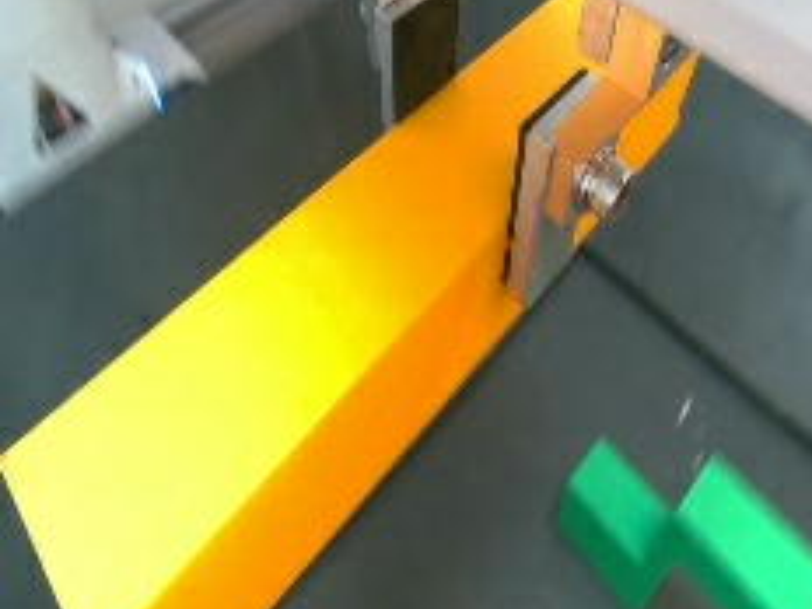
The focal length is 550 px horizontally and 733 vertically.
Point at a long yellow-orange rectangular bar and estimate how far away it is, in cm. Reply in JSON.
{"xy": [173, 498], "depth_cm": 10.3}
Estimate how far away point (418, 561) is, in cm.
33.0
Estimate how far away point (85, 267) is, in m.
0.263
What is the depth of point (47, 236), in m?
0.254
